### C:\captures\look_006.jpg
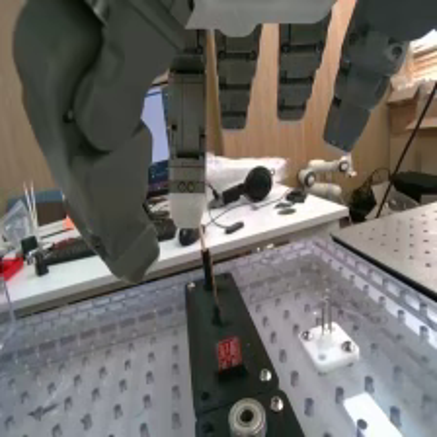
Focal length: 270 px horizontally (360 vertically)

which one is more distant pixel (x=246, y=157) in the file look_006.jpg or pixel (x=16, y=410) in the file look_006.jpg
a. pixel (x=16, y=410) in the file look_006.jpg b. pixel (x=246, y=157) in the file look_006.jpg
b. pixel (x=246, y=157) in the file look_006.jpg
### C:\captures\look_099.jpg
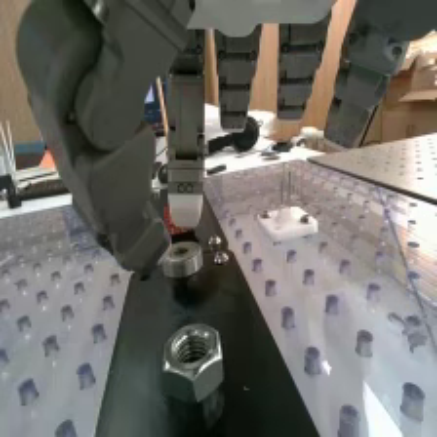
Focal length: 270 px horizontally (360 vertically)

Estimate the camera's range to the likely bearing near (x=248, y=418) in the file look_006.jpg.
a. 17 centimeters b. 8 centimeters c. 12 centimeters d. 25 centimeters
a. 17 centimeters
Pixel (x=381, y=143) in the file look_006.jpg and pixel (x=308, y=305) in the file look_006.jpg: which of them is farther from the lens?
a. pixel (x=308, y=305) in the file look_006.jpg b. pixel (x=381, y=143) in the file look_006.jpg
b. pixel (x=381, y=143) in the file look_006.jpg
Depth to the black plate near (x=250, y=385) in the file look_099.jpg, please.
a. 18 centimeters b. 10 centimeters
b. 10 centimeters
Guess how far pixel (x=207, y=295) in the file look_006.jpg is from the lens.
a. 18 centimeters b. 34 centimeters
b. 34 centimeters
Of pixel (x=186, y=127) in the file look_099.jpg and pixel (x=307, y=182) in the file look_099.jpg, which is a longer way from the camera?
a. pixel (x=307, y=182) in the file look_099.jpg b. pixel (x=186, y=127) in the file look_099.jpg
a. pixel (x=307, y=182) in the file look_099.jpg
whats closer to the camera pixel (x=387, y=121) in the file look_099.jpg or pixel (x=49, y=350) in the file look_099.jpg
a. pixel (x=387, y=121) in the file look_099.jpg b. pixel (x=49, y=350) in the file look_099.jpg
b. pixel (x=49, y=350) in the file look_099.jpg
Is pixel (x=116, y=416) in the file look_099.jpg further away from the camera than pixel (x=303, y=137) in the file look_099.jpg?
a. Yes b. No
b. No
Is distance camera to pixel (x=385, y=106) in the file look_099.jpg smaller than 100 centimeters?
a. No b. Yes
a. No
